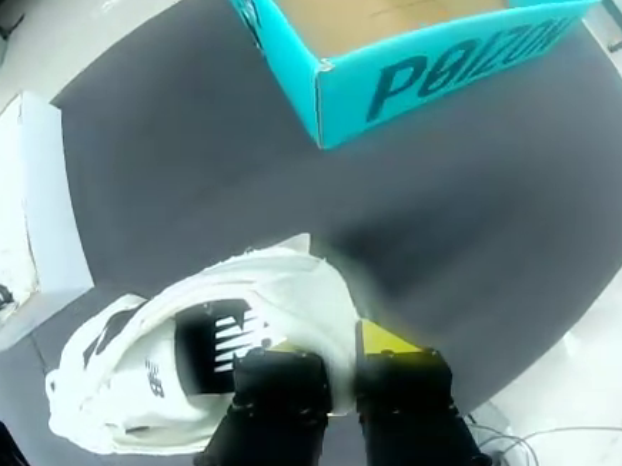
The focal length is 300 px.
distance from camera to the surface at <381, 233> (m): 0.31
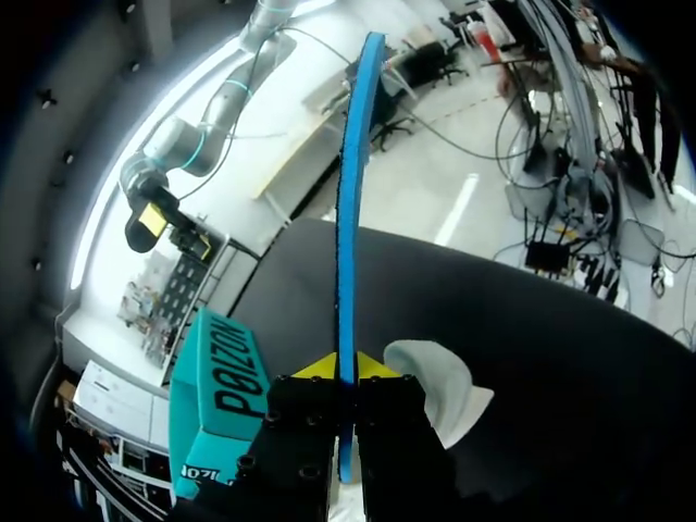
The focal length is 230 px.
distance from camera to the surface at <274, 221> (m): 2.93
